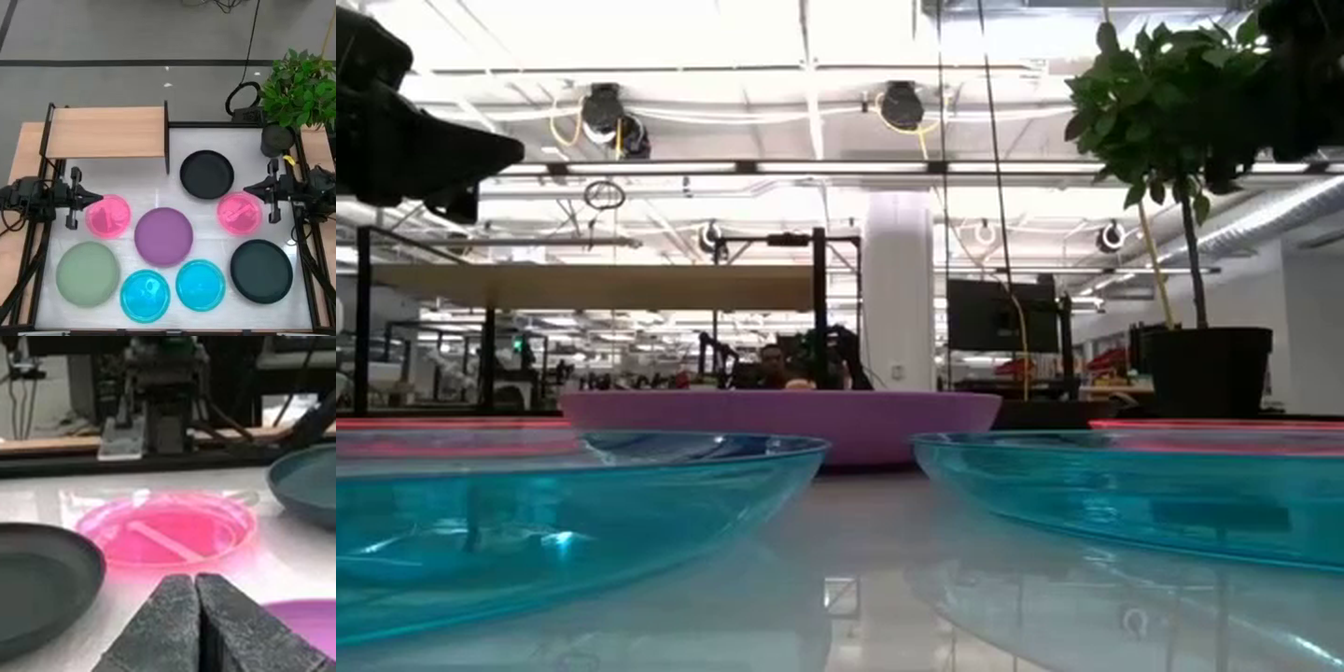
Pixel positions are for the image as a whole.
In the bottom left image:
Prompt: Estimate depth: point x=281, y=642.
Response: Approximately 8.1 centimetres

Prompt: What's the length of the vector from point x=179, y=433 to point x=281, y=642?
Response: Approximately 69.3 centimetres

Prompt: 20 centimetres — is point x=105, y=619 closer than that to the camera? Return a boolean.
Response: False

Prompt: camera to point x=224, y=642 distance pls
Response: Approximately 8.3 centimetres

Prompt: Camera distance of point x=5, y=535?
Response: Approximately 55.1 centimetres

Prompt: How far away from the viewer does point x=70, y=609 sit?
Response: Approximately 43.9 centimetres

